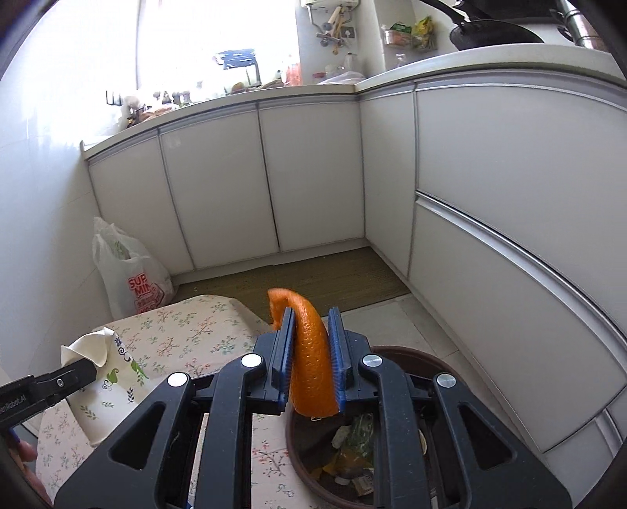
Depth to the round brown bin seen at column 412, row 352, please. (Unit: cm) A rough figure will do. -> approx. 33 cm
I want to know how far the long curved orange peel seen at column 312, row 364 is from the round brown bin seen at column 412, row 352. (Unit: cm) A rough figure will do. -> approx. 29 cm
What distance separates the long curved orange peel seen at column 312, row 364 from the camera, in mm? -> approx. 96 mm
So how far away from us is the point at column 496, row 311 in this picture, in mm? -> approx. 399 mm
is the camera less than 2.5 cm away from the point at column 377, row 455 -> no
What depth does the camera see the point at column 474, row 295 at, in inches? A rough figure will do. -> approx. 19 in
